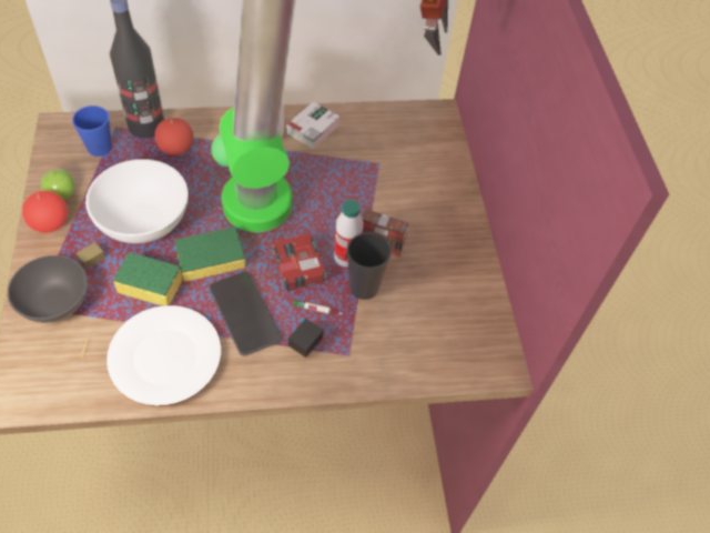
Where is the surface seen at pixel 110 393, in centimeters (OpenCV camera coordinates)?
(-39.2, 20.4, 120.2)

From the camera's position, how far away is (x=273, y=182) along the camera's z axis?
1.318m

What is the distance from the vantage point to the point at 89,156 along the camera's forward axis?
1.488 metres

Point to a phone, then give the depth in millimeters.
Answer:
(244, 313), 1293 millimeters

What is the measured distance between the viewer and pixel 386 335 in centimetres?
129.5

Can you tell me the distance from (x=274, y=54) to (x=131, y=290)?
0.474 m

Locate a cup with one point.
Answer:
[367,255]

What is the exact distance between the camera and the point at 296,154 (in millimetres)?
1523

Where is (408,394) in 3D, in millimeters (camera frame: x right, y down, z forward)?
(88, 209, 1235)

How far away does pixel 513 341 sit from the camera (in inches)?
51.37

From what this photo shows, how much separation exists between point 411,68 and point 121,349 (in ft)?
3.204

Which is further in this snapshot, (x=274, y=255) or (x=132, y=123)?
(x=132, y=123)

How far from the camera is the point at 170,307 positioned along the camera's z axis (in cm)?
128.2

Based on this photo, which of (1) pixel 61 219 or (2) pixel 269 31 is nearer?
(2) pixel 269 31

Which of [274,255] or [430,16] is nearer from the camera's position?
[430,16]

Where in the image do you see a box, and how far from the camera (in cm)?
[298,262], 133.7 cm

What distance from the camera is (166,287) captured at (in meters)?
1.276

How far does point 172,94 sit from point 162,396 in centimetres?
86.2

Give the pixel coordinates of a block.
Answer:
[90, 255]

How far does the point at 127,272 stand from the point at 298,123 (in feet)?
1.569

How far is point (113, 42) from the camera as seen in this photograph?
1.361 meters
